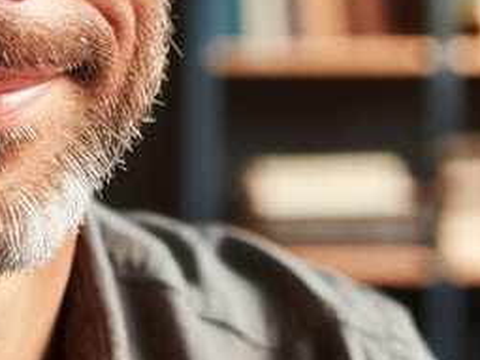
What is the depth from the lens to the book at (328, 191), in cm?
285.4
